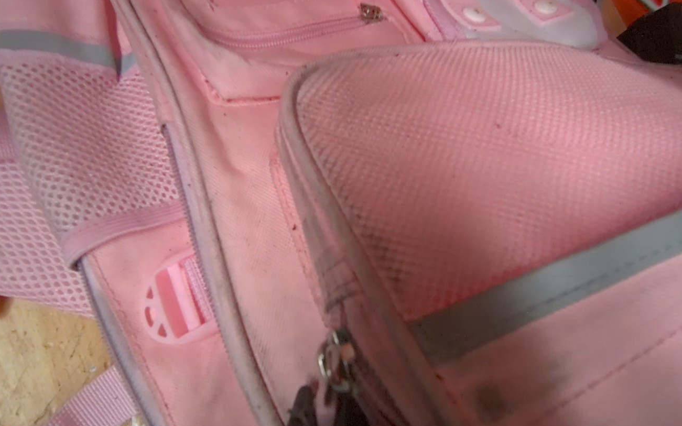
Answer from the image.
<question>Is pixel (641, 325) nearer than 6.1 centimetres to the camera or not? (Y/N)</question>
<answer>N.</answer>
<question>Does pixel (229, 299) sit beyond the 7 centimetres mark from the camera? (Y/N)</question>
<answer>Y.</answer>
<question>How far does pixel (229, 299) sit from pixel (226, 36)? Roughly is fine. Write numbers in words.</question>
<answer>Eleven centimetres.</answer>
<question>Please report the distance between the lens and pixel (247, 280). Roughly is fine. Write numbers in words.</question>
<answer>Eleven centimetres.</answer>
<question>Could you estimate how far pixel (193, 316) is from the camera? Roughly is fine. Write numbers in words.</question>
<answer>Twelve centimetres.</answer>
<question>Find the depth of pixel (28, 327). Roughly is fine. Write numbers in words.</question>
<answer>Sixteen centimetres.</answer>
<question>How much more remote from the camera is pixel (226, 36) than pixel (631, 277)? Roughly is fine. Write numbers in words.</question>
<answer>Six centimetres.</answer>
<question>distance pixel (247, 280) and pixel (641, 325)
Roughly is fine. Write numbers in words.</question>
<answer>Eleven centimetres.</answer>
